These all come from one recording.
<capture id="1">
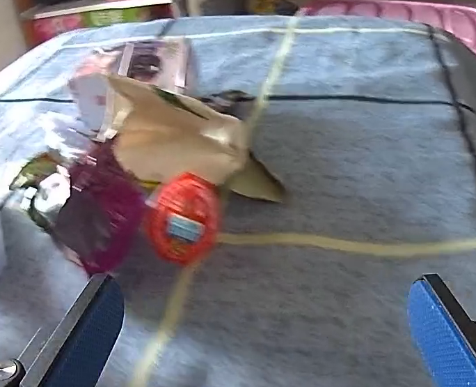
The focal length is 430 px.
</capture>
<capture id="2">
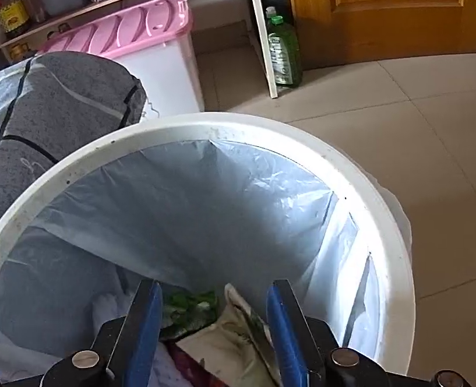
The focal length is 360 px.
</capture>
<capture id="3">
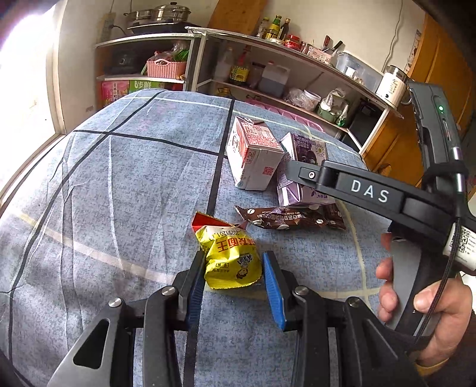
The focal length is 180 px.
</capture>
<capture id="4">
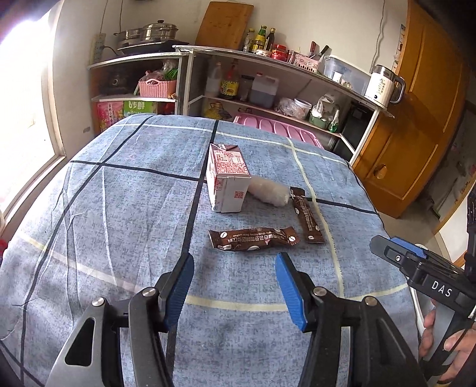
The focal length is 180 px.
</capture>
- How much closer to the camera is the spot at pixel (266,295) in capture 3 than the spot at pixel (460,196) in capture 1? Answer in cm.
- 10.4 cm
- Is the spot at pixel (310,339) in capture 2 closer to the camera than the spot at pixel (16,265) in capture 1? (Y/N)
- Y
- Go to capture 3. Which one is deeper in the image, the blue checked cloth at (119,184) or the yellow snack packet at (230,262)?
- the blue checked cloth
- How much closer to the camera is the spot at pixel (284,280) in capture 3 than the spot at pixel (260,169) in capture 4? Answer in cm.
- 20.1 cm
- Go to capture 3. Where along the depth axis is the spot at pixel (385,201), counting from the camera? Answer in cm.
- about 6.5 cm
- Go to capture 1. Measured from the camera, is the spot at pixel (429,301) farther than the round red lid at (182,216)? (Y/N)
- N
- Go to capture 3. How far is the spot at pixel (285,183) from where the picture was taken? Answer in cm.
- about 17.6 cm
